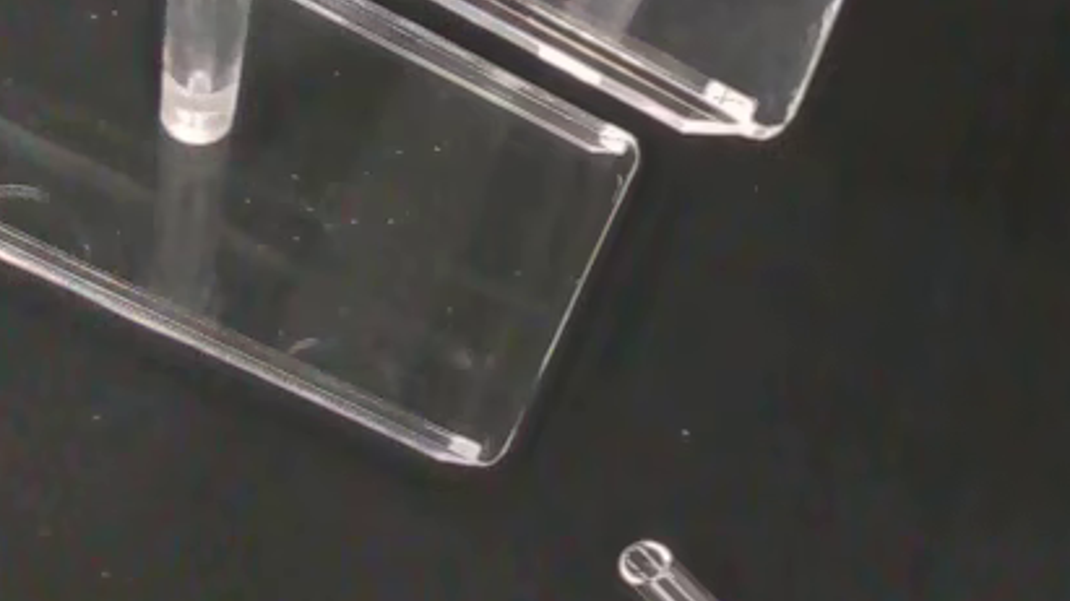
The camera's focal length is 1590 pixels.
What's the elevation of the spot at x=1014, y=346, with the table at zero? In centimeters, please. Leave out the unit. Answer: 0.0
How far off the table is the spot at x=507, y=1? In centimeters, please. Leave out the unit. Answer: 18.5
